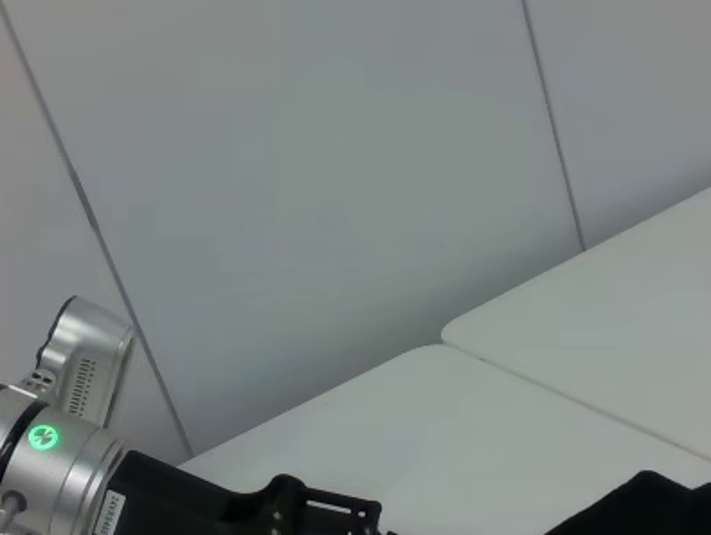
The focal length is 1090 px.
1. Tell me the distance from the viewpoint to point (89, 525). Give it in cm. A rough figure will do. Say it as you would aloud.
Forty-eight centimetres
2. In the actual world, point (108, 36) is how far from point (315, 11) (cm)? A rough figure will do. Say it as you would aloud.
Sixteen centimetres
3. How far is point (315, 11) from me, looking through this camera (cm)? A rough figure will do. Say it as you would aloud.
Eighty-seven centimetres
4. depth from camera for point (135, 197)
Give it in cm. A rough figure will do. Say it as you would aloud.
Eighty-four centimetres
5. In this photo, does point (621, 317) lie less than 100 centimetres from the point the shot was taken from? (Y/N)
Y
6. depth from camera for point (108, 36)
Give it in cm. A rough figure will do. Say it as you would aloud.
Eighty-one centimetres
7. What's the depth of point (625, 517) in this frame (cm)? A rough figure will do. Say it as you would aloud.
Fifty-eight centimetres
